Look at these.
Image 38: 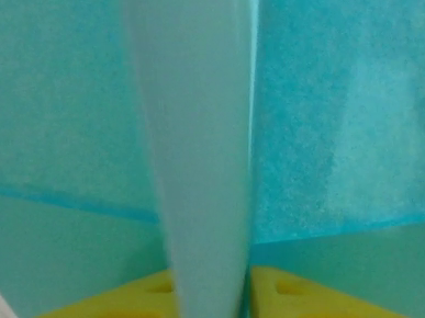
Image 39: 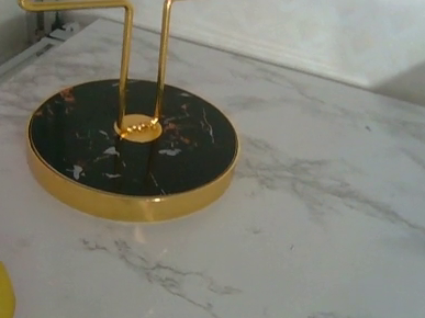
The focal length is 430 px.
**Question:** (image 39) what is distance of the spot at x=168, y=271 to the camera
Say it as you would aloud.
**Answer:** Twenty-five centimetres

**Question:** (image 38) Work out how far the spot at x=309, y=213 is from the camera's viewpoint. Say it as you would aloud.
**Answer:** Nine centimetres

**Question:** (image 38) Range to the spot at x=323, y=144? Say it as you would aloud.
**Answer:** Nine centimetres

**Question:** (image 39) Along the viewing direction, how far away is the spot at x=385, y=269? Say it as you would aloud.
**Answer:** Twenty-eight centimetres

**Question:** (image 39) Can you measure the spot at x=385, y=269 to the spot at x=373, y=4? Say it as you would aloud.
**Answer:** Thirty centimetres

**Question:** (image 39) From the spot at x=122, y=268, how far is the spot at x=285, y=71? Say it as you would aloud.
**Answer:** Thirty-three centimetres

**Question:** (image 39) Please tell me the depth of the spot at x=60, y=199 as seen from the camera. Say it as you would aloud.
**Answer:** Twenty-eight centimetres

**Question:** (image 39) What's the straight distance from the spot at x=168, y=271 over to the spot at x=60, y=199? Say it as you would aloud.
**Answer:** Nine centimetres

